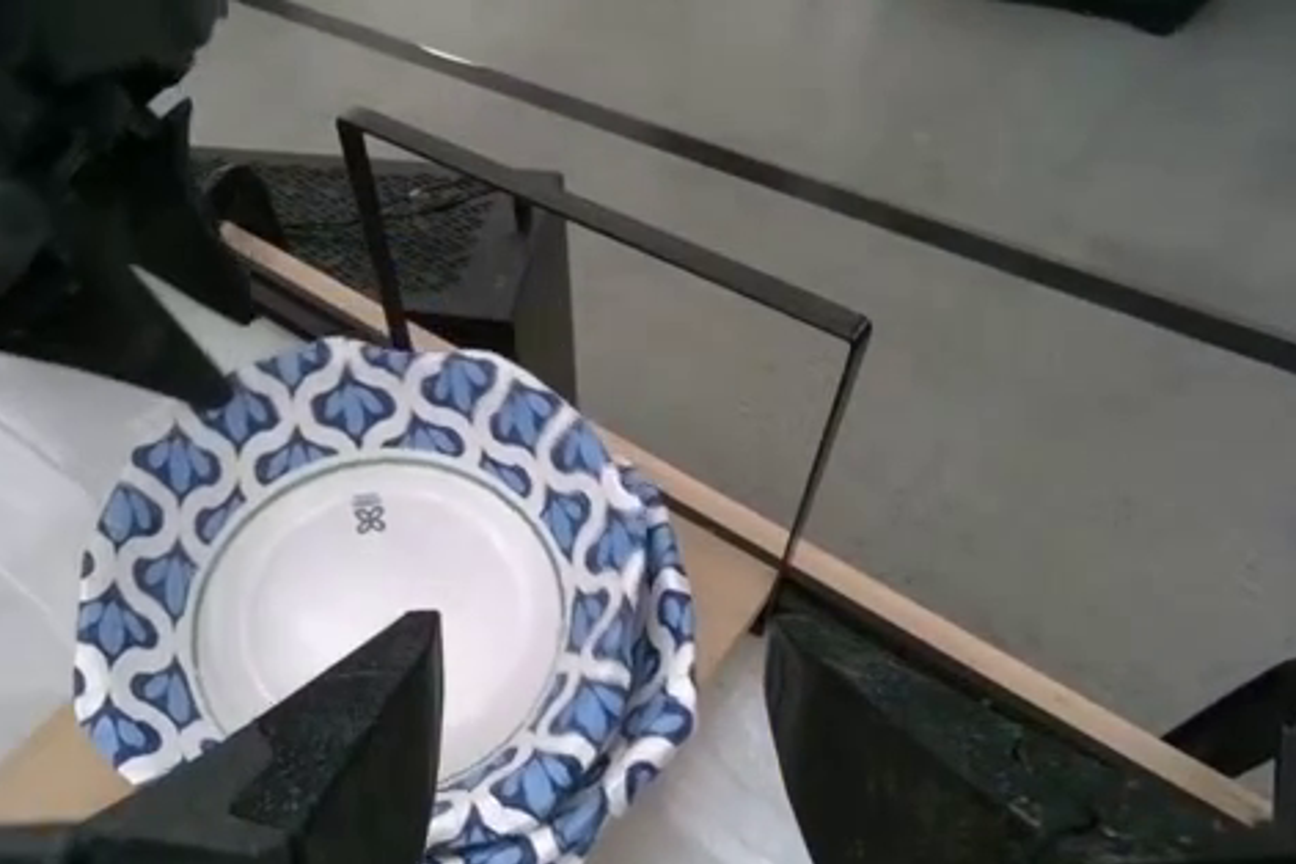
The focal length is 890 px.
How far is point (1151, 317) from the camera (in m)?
1.538
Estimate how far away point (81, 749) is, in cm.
33.4
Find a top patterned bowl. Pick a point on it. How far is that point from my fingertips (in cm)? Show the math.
Where the fingertips would meet: pixel (616, 647), depth ≈ 10.9 cm
Top patterned bowl: pixel (394, 482), depth ≈ 34.7 cm
Forward = object depth − fingertip depth = 34.7 − 10.9 = 23.8 cm
Right of the fingertips ≈ -6.4 cm
Down from the fingertips ≈ -2.4 cm
Straight-line distance = √(forward² + right² + down²) = √(23.8² + (-6.4)² + (-2.4)²) = 24.8 cm
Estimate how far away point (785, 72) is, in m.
2.070
